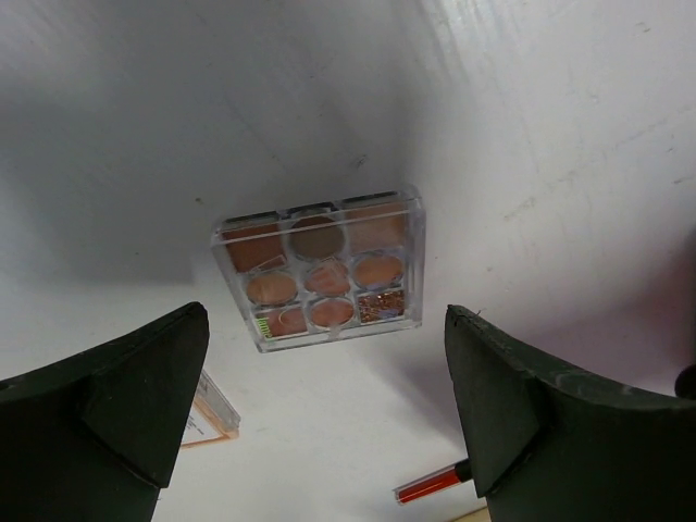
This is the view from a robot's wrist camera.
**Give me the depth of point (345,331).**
Estimated at 19.3 cm.

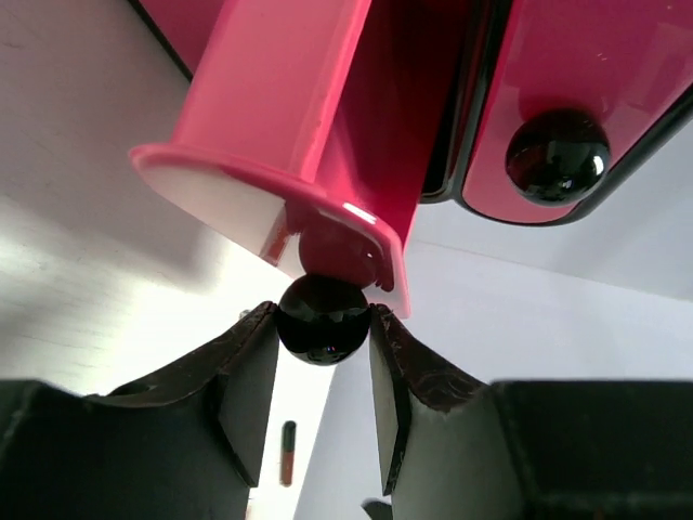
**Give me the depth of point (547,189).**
Estimated at 13.3 cm.

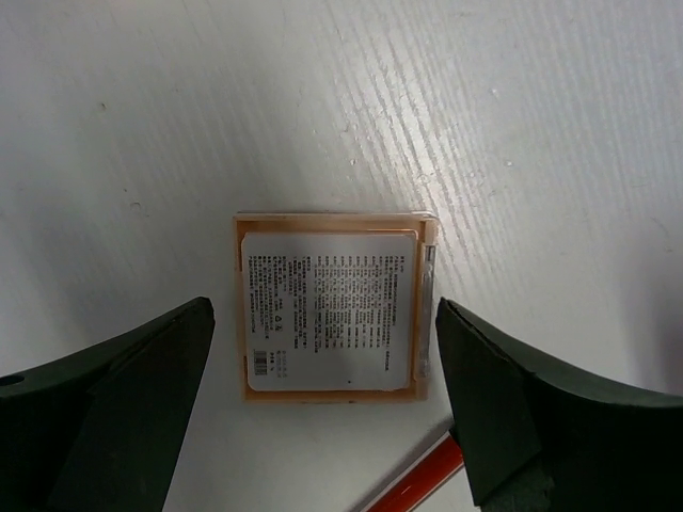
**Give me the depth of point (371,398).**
Estimated at 15.8 cm.

